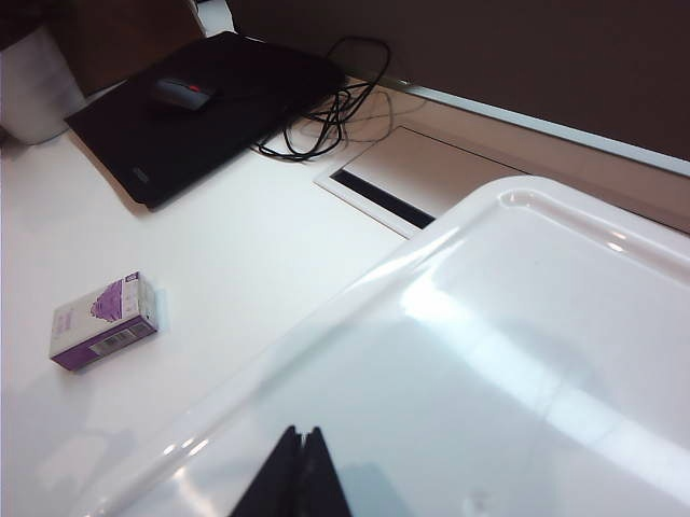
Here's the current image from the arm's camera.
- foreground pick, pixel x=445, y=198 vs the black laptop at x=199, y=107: pixel x=445, y=198
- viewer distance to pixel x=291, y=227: 42.4 centimeters
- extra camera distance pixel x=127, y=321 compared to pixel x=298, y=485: 27.3 centimeters
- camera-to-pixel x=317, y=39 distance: 56.1 centimeters
